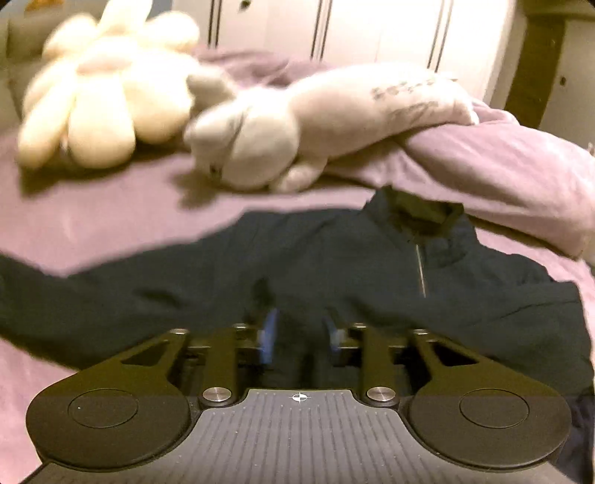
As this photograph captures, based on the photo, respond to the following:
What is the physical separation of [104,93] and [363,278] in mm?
564

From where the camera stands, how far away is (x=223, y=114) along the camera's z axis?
1.118 feet

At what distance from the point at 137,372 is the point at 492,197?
0.553 meters

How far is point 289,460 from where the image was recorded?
0.140 feet

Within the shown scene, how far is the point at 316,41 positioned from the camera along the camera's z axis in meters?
1.529

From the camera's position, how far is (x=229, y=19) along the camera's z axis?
1504mm

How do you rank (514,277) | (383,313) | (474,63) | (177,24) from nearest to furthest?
(383,313), (514,277), (177,24), (474,63)

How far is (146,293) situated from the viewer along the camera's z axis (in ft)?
0.752

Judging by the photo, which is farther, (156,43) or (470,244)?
(156,43)

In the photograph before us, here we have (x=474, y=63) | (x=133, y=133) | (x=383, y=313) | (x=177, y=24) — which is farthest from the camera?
(x=474, y=63)

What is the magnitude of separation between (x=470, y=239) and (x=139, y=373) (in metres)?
0.424

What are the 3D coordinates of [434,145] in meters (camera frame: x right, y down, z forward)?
(0.255, -0.186, 0.446)

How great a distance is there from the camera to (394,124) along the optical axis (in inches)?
17.02

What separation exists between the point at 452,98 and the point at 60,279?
0.707 meters

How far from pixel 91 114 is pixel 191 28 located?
0.394m

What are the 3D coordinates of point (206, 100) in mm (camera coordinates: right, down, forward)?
(-135, -218, 362)

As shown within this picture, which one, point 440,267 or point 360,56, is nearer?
point 440,267

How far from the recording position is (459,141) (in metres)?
0.439

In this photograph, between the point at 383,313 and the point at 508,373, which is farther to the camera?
the point at 383,313

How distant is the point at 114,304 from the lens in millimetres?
207

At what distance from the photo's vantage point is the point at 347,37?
1462mm

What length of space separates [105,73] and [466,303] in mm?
751

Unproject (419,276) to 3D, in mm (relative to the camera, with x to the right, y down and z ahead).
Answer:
(148, 36, 311)
